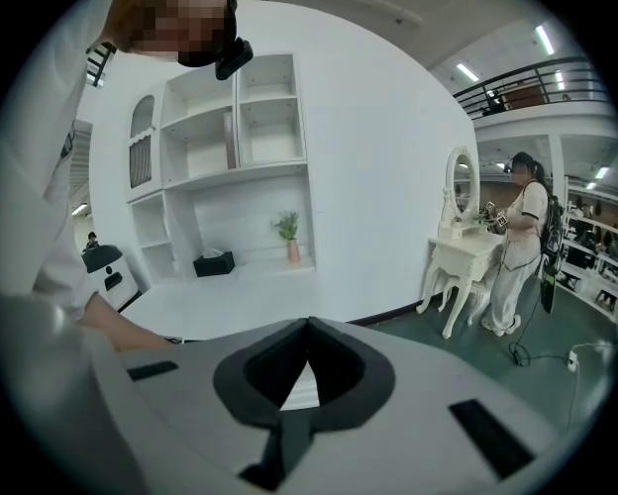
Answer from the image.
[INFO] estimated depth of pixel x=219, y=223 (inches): 32
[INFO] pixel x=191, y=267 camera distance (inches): 28
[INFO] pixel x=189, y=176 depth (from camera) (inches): 28
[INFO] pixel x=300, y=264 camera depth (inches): 31
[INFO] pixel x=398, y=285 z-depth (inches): 45
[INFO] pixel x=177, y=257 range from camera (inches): 24
